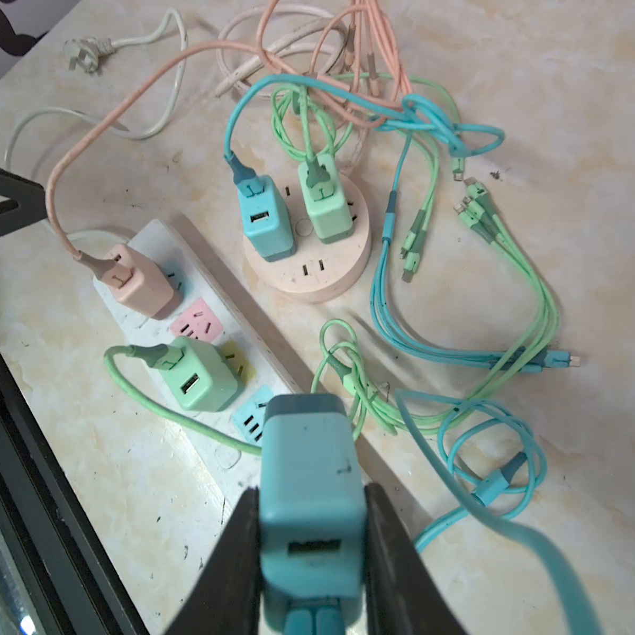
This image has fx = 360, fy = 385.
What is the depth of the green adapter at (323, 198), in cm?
22.8
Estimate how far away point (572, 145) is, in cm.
28.0
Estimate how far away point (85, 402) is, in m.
0.309
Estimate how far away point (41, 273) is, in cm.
35.5
